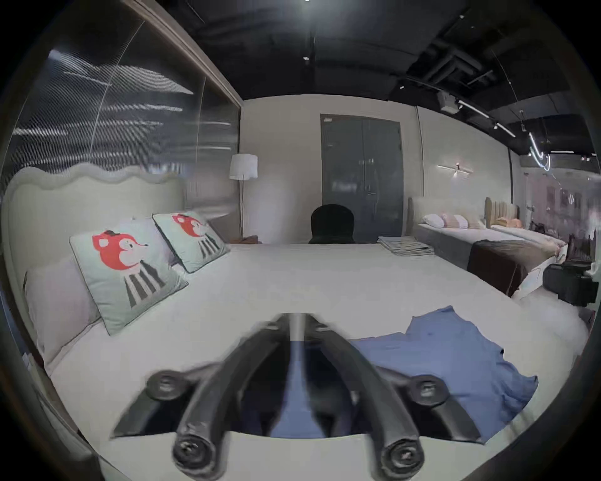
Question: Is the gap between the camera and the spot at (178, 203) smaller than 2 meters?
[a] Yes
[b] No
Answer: [a] Yes

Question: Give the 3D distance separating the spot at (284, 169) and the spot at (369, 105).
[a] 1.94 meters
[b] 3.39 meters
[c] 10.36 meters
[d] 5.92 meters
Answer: [a] 1.94 meters

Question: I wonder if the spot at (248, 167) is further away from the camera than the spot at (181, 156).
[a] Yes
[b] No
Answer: [a] Yes

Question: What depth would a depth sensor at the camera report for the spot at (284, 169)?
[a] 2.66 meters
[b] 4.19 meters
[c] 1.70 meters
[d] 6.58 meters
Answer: [a] 2.66 meters

